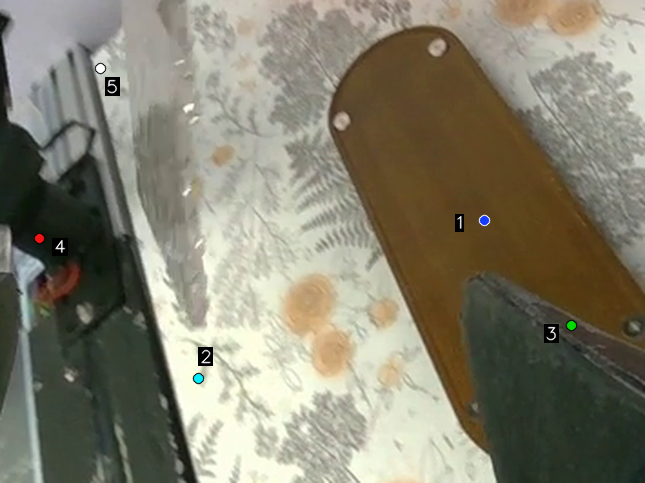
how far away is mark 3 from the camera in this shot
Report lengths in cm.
~11.9 cm

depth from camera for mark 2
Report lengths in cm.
~52.4 cm

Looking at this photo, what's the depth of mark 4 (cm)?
~62.4 cm

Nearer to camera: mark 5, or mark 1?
mark 1

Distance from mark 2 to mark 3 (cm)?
~42.9 cm

